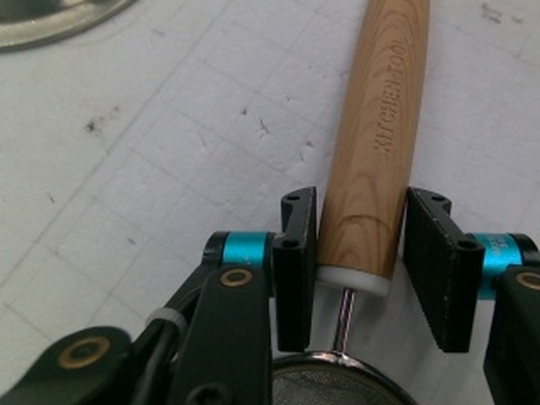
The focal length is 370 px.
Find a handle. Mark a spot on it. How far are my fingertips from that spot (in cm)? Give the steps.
Where the fingertips would meet: at (360, 222), depth ≈ 11.2 cm
Handle: at (359, 224), depth ≈ 7.9 cm
Ahead = object depth − fingertip depth = 7.9 − 11.2 = -3.3 cm
Right of the fingertips ≈ -0.3 cm
Down from the fingertips ≈ -0.2 cm
Total distance = √(ahead² + right² + down²) = √((-3.3)² + (-0.3)² + (-0.2)²) = 3.3 cm
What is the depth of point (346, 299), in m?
0.09
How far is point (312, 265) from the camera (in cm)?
7.7
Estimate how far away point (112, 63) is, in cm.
13.1
